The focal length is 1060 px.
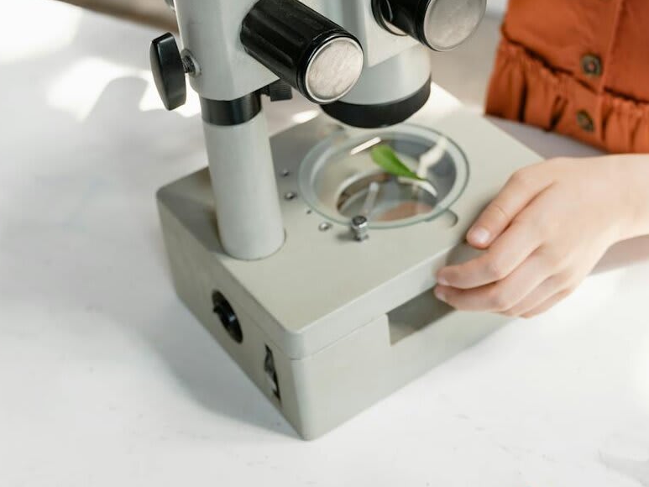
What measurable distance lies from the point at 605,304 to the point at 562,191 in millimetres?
94

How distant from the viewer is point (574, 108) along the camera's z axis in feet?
3.45

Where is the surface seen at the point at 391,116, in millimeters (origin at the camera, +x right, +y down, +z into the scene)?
(40, -76, 628)

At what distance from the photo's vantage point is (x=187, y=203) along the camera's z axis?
0.73 m

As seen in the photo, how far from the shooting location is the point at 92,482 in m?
0.67

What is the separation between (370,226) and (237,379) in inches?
5.5

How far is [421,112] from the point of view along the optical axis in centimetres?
82

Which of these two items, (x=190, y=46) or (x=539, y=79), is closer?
(x=190, y=46)

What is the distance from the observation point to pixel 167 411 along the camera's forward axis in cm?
71

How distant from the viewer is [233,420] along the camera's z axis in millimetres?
701

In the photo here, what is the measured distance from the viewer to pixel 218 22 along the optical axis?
0.55m

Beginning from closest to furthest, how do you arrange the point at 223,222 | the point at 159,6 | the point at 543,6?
the point at 223,222 → the point at 543,6 → the point at 159,6

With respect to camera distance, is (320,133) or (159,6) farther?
(159,6)

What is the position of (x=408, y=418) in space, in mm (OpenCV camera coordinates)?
(54, 111, 689)

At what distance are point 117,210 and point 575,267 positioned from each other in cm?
38

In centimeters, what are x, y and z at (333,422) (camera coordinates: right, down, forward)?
(1, 11, 69)

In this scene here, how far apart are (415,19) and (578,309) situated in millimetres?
294

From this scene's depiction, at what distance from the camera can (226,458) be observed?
0.68 meters

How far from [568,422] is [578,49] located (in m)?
0.46

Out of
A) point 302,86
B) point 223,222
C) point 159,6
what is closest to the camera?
point 302,86

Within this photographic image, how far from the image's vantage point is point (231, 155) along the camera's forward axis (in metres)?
0.63

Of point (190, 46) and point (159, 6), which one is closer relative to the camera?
point (190, 46)

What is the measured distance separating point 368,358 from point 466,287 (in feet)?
0.25
